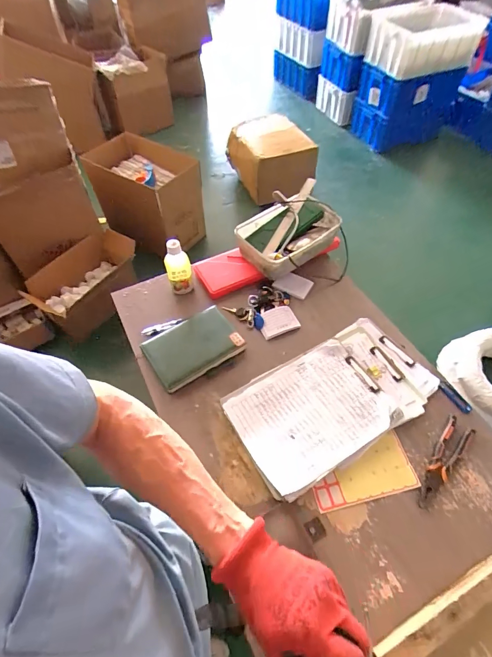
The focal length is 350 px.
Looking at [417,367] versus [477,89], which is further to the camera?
[477,89]

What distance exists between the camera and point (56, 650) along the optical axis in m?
0.195

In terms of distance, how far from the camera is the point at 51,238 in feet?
5.083

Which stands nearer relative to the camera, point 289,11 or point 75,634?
point 75,634

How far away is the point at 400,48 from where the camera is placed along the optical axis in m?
1.643

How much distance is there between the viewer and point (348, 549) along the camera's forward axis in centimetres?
59.7

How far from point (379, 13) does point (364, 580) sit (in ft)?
7.151

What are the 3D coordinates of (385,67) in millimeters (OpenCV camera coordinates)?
(712, -1325, 1782)

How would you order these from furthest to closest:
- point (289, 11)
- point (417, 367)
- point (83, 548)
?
point (289, 11)
point (417, 367)
point (83, 548)

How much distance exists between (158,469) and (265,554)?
131 millimetres

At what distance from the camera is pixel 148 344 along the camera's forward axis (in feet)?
2.656

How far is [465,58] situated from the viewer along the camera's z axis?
1.799 metres

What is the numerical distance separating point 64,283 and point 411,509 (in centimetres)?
158.6

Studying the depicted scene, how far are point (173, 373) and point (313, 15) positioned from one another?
1.983 meters

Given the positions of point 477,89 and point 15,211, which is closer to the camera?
point 15,211

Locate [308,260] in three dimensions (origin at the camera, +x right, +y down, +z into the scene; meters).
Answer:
(0.163, -0.177, 0.907)

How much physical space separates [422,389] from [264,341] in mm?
356

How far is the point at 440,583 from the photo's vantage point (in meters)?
0.567

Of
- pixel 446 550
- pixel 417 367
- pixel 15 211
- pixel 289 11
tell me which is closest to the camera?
pixel 446 550

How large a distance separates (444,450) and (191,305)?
0.648 meters

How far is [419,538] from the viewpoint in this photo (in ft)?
1.981

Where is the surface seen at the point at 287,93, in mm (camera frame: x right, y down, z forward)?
(248, -1411, 2105)

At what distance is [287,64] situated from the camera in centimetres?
195.8
